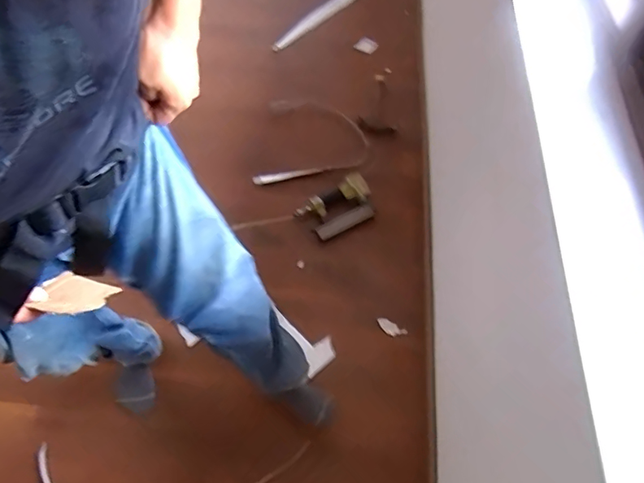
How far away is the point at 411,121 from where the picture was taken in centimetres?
195.7

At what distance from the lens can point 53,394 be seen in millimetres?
1445

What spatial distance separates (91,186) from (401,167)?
1469mm

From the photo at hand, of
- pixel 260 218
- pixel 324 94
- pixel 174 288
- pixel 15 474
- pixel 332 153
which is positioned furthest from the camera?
pixel 324 94

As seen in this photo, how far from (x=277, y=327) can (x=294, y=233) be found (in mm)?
608

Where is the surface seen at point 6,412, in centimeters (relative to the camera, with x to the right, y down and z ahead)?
(-89.9, 48.7, 140.2)

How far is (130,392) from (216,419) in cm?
24.9

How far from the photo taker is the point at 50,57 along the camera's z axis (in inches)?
11.34

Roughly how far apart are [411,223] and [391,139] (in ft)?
1.425

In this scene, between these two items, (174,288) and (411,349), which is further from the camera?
(411,349)

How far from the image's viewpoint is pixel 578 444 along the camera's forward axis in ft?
4.009

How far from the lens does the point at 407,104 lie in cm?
201.5

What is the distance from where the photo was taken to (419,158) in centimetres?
183.0

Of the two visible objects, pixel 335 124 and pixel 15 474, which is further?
pixel 335 124

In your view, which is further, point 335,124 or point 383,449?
point 335,124

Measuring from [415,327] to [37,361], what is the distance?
991 millimetres

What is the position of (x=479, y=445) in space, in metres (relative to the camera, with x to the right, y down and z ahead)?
(0.451, 0.584, 1.397)

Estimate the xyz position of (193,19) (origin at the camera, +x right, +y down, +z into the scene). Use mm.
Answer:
(-143, -247, 546)

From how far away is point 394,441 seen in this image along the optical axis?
1.369 meters

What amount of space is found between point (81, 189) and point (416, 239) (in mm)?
1270

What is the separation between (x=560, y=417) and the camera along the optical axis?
1.257 metres

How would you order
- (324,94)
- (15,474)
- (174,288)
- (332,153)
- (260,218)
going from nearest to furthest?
1. (174,288)
2. (15,474)
3. (260,218)
4. (332,153)
5. (324,94)

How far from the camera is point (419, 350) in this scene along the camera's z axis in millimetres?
1417
